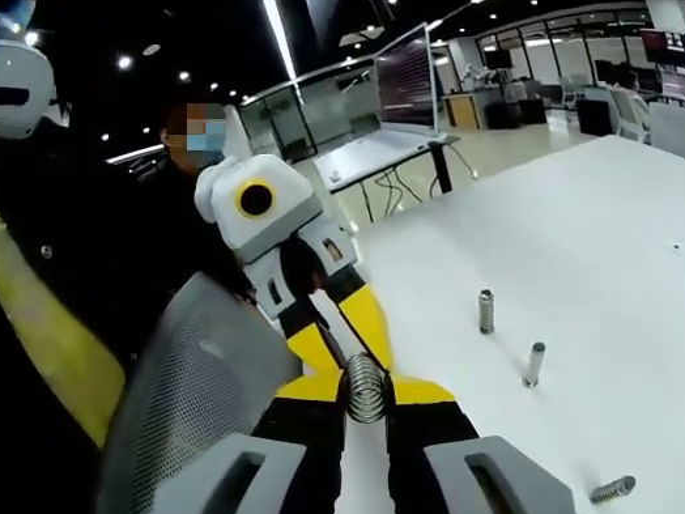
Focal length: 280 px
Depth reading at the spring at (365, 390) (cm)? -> Roughly 11.0cm
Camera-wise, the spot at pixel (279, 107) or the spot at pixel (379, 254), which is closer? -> The spot at pixel (379, 254)
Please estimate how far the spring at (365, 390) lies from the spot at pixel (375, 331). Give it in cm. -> Roughly 3.8cm
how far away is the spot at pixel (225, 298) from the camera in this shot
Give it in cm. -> Roughly 32.5cm
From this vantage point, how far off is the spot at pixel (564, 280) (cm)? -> Roughly 27.5cm
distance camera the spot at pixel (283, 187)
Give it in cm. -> Roughly 18.9cm
